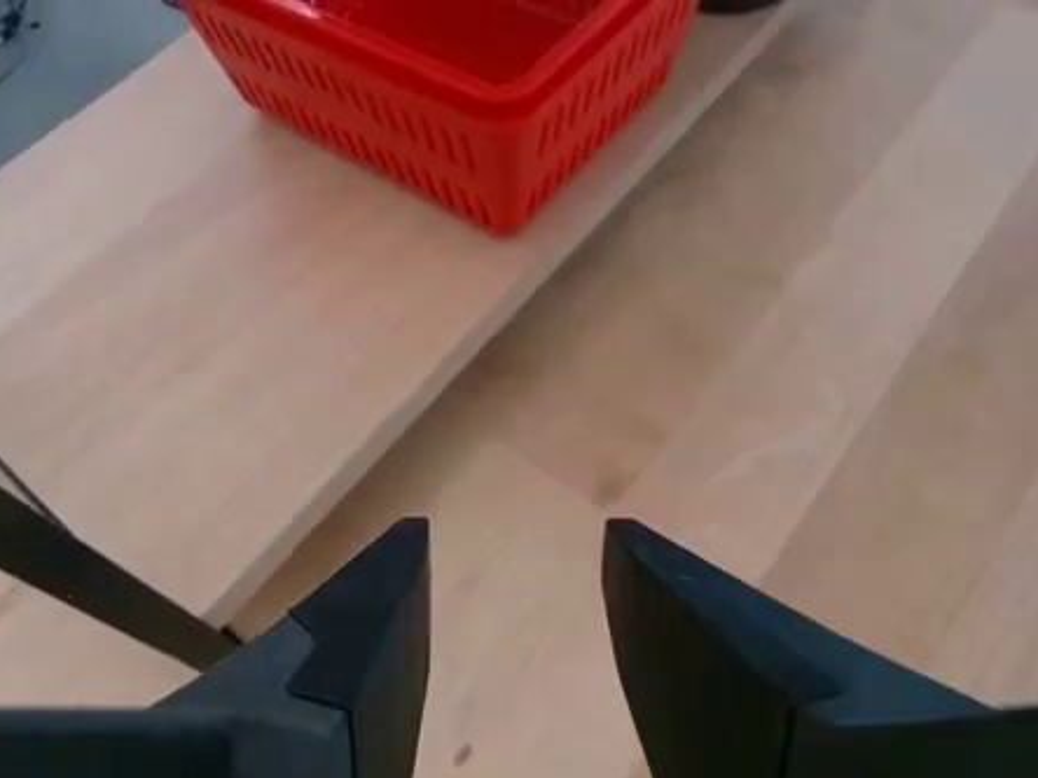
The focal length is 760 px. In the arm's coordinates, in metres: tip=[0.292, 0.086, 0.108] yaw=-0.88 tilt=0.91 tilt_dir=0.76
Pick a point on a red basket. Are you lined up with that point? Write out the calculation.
Red basket: pixel (471, 94)
Going straight down, the gripper lands at: (524, 725)
Error right in the picture ≈ -0.005 m
Error up in the picture ≈ 0.129 m
Picture right, in the arm's axes = (cos(yaw), sin(yaw)) = (cos(-0.88), sin(-0.88)) = (0.637, -0.771)
Picture up, in the arm's axes = (-sin(yaw), cos(yaw)) = (0.771, 0.637)
Move = error right × picture right + error up × picture up = -0.005 × (0.637, -0.771) + 0.129 × (0.771, 0.637) = (0.096, 0.086) m
New position = tip + move = (0.292, 0.086) + (0.096, 0.086) = (0.388, 0.172) m
Length of the move = √(0.096² + 0.086²) = 0.129 m
Lined up (within 0.02 m)? 0.129 ≥ 0.02, so no
